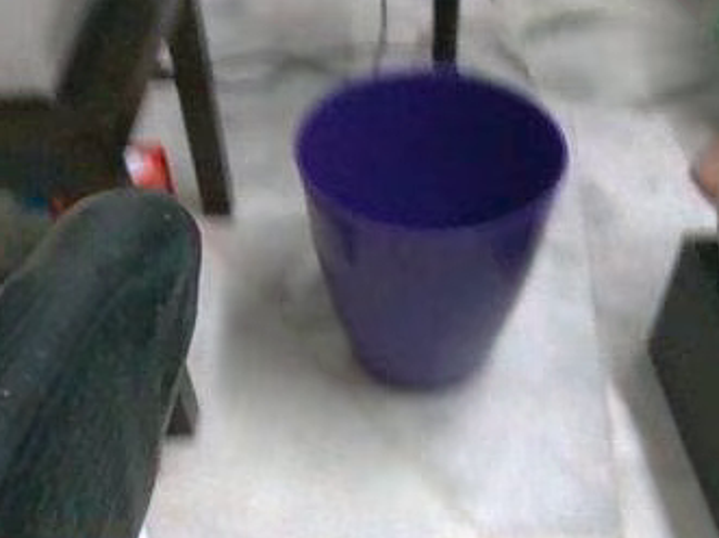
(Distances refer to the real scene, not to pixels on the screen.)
**Q: distance between point (x=233, y=491) and point (x=127, y=259)? No need to be exact. Write numbers in words.**
Ninety-two centimetres.

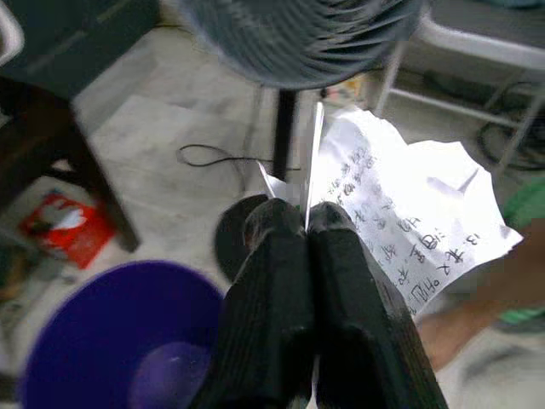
**Q: distance between point (x=307, y=290) and point (x=434, y=169)? No need to be exact. Write numbers in words.**
Eight centimetres.

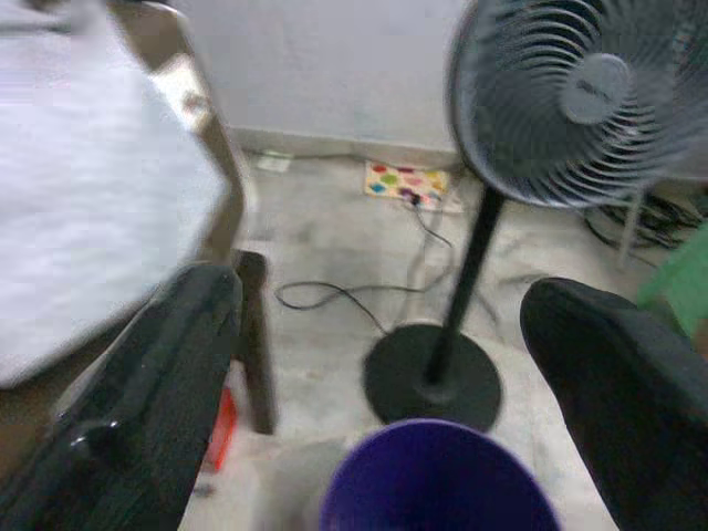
**Q: distance between point (x=147, y=309) and point (x=584, y=99)? No need to be exact. Write numbers in words.**
Forty-six centimetres.

